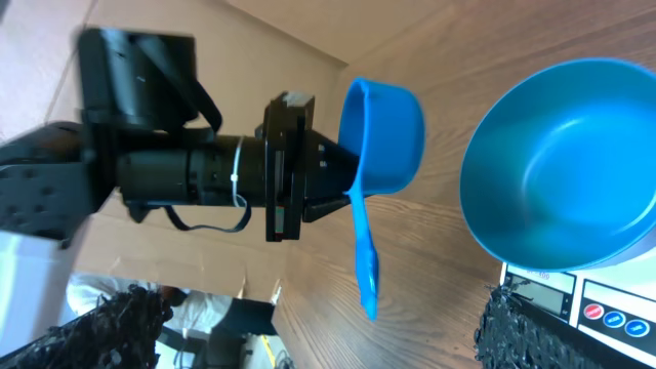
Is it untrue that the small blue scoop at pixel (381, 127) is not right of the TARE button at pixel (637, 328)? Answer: no
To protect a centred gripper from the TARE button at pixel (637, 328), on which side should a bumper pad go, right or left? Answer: right
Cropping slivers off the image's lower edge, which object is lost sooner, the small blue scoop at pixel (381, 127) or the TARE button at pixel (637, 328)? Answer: the TARE button
